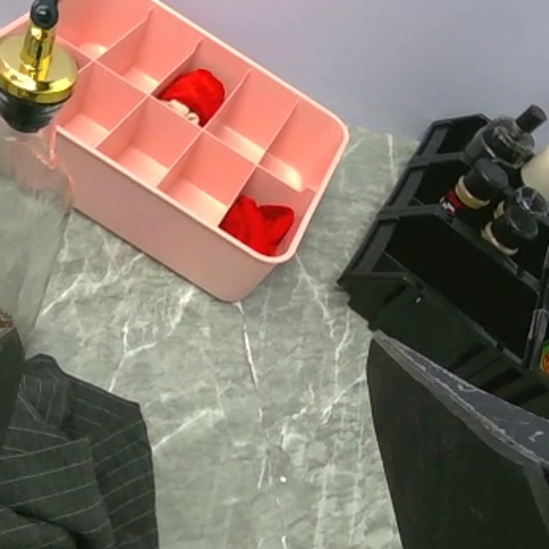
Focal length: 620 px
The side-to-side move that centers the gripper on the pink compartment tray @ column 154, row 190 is 47 millimetres left.
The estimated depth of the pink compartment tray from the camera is 481 millimetres.
